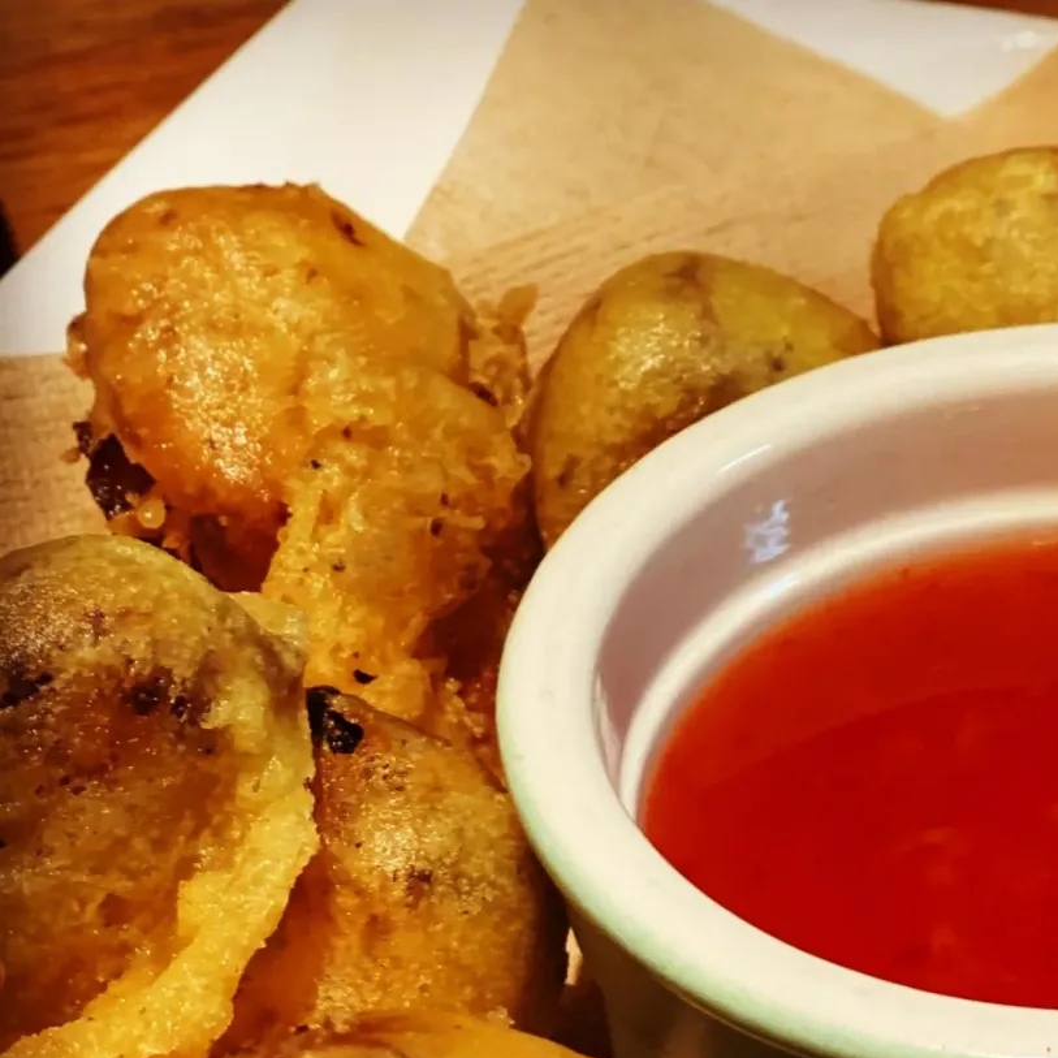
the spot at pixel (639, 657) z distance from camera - 203 mm
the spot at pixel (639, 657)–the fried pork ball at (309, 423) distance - 30 mm
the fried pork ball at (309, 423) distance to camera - 202 mm
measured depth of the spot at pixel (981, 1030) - 166 mm
